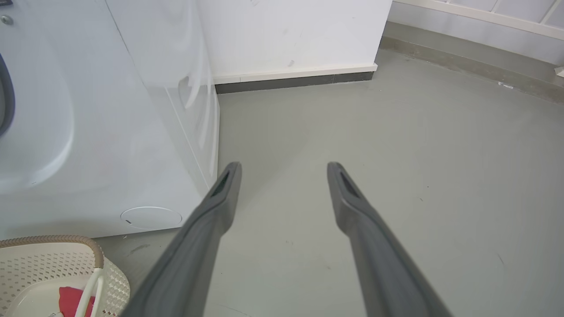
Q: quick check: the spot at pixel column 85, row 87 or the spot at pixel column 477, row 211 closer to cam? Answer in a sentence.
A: Of the spot at pixel column 85, row 87 and the spot at pixel column 477, row 211, the shallower in depth is the spot at pixel column 85, row 87.
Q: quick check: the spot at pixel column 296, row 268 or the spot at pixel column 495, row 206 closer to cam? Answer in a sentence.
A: Of the spot at pixel column 296, row 268 and the spot at pixel column 495, row 206, the shallower in depth is the spot at pixel column 296, row 268.
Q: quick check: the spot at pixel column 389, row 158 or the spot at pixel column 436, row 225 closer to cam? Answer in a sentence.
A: Of the spot at pixel column 389, row 158 and the spot at pixel column 436, row 225, the shallower in depth is the spot at pixel column 436, row 225.
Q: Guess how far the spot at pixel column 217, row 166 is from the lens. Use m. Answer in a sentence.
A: The spot at pixel column 217, row 166 is at a depth of 0.663 metres.
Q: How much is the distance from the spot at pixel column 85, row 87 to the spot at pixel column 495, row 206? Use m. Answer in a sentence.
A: As the crow flies, the spot at pixel column 85, row 87 to the spot at pixel column 495, row 206 is 0.896 metres.
